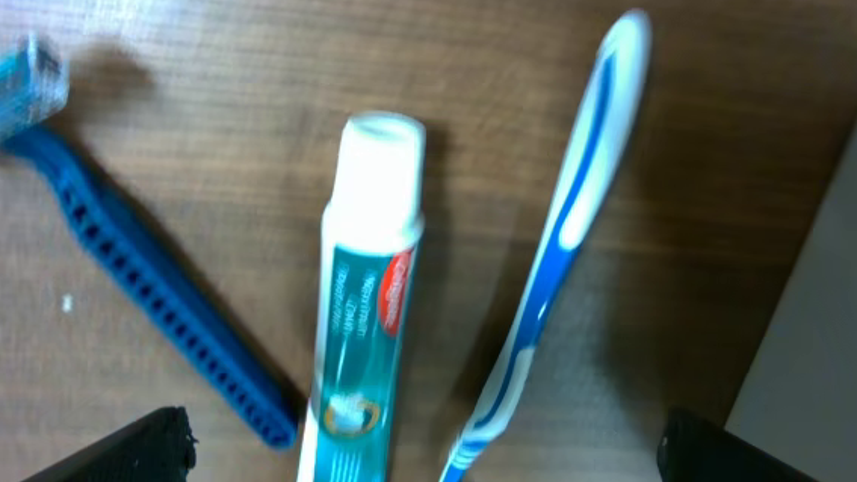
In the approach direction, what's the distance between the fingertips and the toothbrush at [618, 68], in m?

0.033

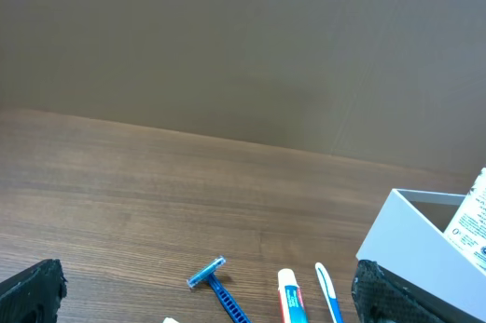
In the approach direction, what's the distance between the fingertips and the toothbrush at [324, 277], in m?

0.165

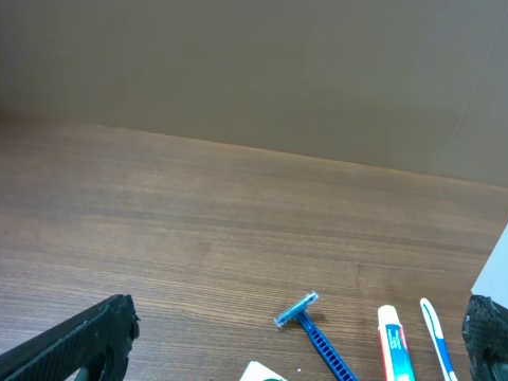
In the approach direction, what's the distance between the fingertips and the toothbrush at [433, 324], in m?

0.155

